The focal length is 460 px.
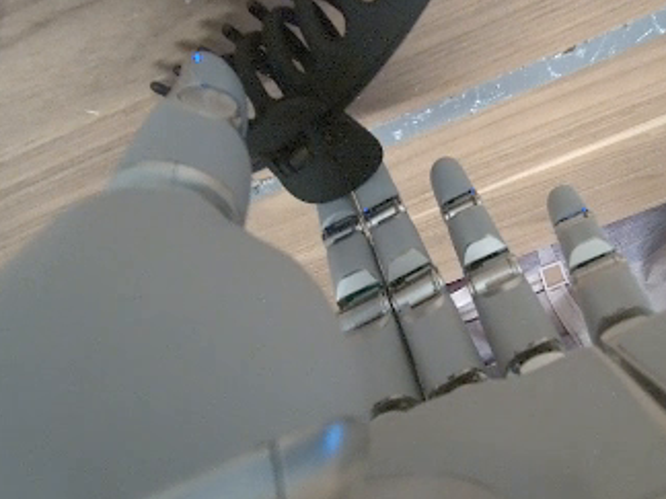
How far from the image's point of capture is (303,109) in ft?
0.512

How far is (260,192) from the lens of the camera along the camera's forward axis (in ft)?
0.894

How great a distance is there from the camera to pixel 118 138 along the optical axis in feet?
0.722

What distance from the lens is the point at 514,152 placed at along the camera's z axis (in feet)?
0.935

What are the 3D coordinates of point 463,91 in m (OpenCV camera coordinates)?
(0.067, -0.073, 0.228)

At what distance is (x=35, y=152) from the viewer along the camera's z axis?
8.68 inches

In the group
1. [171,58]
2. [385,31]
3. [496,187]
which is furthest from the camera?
[496,187]

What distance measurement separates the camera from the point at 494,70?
0.219m

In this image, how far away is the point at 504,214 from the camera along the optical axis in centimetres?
36.4

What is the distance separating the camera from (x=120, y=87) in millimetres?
197

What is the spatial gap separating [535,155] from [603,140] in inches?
2.06

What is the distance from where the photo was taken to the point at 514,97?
0.238m

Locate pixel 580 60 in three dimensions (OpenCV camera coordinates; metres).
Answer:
(0.128, -0.091, 0.221)

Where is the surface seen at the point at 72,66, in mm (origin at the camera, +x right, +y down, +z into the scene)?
(-86, -57, 188)

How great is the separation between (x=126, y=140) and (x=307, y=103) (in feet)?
0.333

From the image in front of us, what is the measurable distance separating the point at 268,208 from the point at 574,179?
0.231m

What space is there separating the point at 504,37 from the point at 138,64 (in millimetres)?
148

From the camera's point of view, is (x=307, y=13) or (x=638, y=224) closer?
(x=307, y=13)

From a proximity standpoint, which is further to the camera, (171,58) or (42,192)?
(42,192)

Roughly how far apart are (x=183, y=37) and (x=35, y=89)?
55 mm

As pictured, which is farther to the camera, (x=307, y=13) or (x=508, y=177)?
(x=508, y=177)

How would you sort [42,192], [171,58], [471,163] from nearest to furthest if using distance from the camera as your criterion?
1. [171,58]
2. [42,192]
3. [471,163]

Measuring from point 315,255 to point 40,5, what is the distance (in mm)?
213
